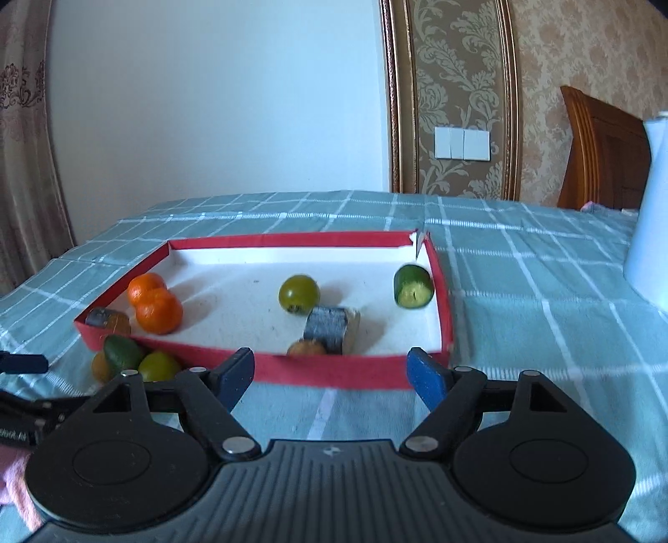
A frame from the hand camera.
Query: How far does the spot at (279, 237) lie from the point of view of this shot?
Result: 35.1 cm
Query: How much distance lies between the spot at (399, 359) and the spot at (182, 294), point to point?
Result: 24.3 cm
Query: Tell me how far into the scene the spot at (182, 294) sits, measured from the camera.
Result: 30.7 cm
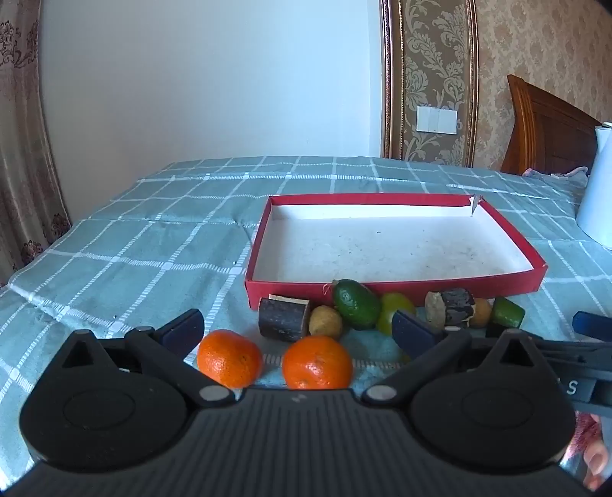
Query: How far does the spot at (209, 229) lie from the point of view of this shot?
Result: 38.0 cm
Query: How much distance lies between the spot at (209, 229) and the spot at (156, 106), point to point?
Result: 68.5 cm
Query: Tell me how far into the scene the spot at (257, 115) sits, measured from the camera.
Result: 85.3 cm
